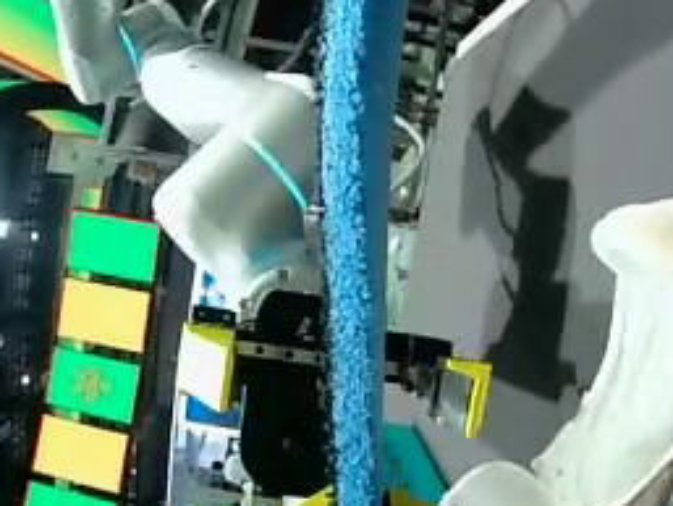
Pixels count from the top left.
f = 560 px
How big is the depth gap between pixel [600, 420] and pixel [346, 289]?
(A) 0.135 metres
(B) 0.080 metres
(A)

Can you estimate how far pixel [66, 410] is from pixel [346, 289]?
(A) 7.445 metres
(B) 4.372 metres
(A)

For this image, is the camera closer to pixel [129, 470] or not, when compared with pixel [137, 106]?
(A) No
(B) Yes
(A)

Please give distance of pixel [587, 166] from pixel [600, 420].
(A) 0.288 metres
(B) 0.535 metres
(A)

